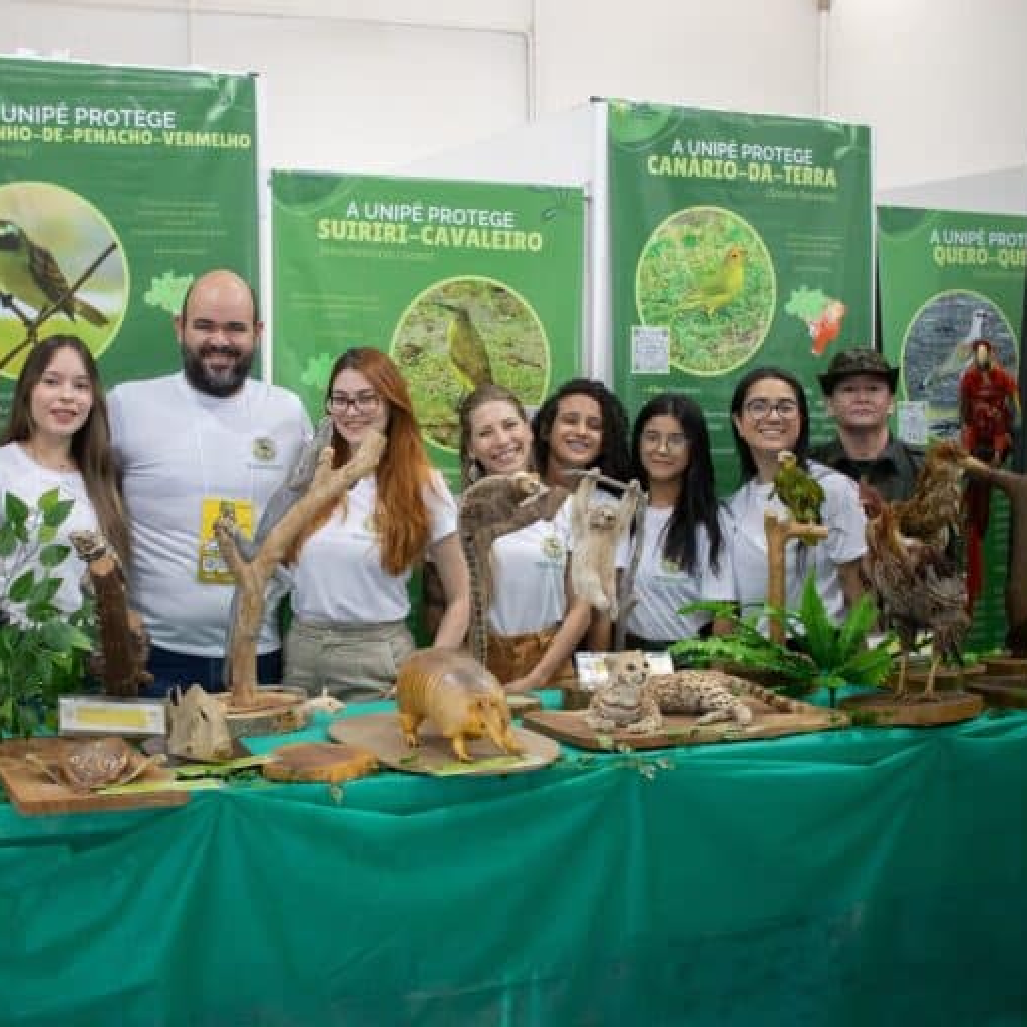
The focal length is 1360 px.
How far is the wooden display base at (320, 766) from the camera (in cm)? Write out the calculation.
Endpoints: (262, 763), (378, 763)
Physical span ~ 19.0 cm
Span in pixels = 378 - 262 = 116 px
Depth = focal length * physical span / span in pixels = 1360 * 19.0 / 116 = 222.8 cm
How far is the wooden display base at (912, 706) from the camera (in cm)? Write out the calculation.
Endpoints: (842, 709), (984, 707)
Physical span ~ 27.2 cm
Span in pixels = sqrt((984 - 842)**2 + (709 - 707)**2) = 142 px
Depth = focal length * physical span / span in pixels = 1360 * 27.2 / 142 = 260.5 cm
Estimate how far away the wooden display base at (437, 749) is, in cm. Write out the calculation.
Endpoints: (328, 733), (559, 756)
Physical span ~ 39.7 cm
Span in pixels = sqrt((559 - 328)**2 + (756 - 733)**2) = 232 px
Depth = focal length * physical span / span in pixels = 1360 * 39.7 / 232 = 232.7 cm
